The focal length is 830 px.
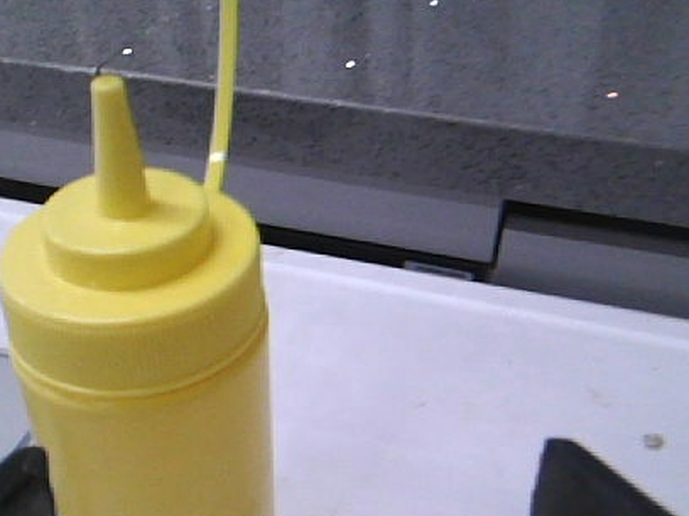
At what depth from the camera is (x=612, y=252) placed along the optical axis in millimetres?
436

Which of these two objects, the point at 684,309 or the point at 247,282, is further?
the point at 684,309

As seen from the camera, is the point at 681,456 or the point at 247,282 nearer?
the point at 247,282

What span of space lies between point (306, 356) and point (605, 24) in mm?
280

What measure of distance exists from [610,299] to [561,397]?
87 millimetres

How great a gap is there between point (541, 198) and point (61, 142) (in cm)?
27.9

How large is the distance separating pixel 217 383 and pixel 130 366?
0.021 metres

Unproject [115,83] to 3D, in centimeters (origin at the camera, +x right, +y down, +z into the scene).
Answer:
(-4.6, -3.5, 16.7)

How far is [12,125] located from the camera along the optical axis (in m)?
0.500

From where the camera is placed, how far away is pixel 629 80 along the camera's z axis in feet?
1.456

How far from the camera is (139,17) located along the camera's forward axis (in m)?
0.515

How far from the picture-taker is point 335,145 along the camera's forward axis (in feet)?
1.402

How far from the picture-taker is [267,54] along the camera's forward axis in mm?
468

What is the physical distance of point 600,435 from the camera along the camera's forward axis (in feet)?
1.206

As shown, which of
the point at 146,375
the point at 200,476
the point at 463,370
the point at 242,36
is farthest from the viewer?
the point at 242,36

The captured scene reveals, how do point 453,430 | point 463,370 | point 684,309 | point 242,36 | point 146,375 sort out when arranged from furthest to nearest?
point 242,36 > point 684,309 > point 463,370 > point 453,430 > point 146,375

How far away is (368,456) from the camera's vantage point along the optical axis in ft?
1.160

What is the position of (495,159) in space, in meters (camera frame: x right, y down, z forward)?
(0.072, -0.047, 0.406)

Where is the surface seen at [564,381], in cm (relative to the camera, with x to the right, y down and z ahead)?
(10.2, 5.8, 39.4)

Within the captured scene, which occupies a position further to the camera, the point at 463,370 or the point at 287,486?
the point at 463,370

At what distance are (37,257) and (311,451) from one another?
0.649ft

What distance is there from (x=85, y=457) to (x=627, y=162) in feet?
0.947

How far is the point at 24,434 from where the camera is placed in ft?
1.017
